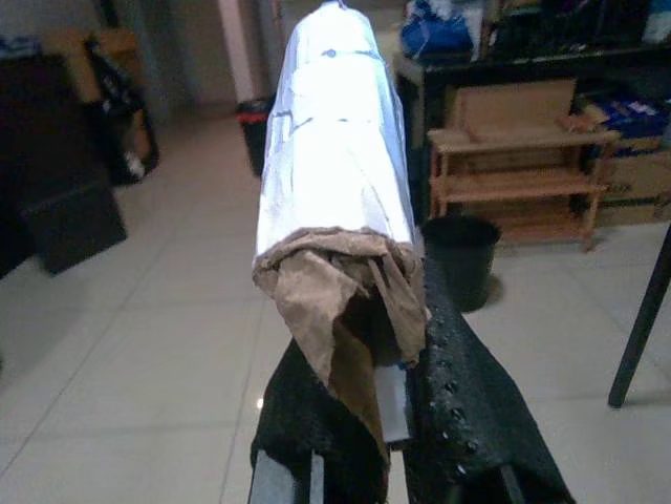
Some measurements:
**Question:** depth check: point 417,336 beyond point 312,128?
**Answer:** no

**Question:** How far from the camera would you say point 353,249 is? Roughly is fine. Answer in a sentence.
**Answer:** Seen from the camera, point 353,249 lies at a depth of 7 cm.

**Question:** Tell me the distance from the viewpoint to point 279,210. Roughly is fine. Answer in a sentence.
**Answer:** Seen from the camera, point 279,210 lies at a depth of 8 cm.

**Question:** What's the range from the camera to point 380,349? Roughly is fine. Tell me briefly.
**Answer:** By my estimate, point 380,349 is 7 cm from the camera.

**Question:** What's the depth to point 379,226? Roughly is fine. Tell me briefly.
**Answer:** Looking through the camera, point 379,226 is about 7 cm away.

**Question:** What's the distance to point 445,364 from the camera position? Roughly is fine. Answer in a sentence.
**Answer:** In this image, the depth of point 445,364 is roughly 7 cm.

